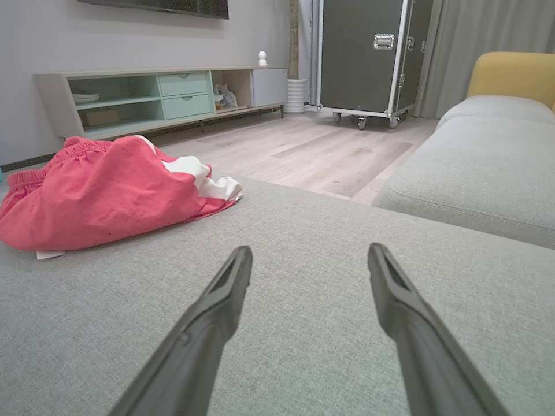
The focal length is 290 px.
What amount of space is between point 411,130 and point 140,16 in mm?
2301

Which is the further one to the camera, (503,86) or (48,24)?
(503,86)

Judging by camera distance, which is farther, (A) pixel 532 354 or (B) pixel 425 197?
(B) pixel 425 197

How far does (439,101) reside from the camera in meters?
3.104

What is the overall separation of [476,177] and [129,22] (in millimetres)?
2415

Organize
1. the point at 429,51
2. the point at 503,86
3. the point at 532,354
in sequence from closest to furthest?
the point at 532,354 < the point at 503,86 < the point at 429,51

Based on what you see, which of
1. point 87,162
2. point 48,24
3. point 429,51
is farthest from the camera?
point 429,51

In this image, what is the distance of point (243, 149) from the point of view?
6.811 ft

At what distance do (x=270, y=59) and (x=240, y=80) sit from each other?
30.93 inches

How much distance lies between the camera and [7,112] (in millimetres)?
1733

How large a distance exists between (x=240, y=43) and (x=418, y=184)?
289.4 cm

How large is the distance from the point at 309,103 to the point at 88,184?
145.89 inches

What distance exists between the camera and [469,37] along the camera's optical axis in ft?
9.053

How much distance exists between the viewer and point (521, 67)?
198.3 centimetres

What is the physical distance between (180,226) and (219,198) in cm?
6.3

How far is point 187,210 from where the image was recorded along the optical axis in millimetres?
357

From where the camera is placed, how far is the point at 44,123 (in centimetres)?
188.5

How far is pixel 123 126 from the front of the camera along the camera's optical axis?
2000mm

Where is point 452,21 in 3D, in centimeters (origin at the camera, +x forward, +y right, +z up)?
(280.5, 176.0, 188.9)

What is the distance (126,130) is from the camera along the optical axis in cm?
191.5

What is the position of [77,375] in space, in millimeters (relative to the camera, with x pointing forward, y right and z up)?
(197, -139, -116)

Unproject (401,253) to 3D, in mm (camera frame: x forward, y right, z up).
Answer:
(285, 130, -47)

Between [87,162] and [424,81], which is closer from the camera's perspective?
[87,162]
